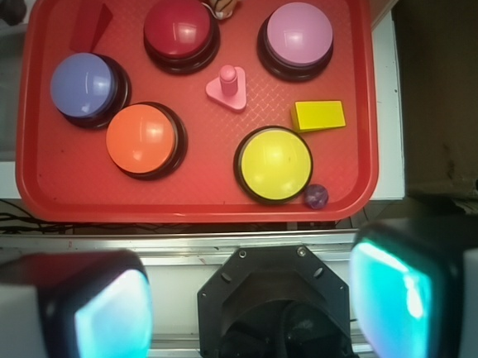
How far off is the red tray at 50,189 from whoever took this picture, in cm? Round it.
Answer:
30cm
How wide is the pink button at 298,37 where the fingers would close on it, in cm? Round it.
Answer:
7cm
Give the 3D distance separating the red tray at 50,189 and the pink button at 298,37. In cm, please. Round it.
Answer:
32cm
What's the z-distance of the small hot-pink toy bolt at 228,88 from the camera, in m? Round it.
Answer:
0.27m
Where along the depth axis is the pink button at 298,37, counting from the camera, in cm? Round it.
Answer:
28cm
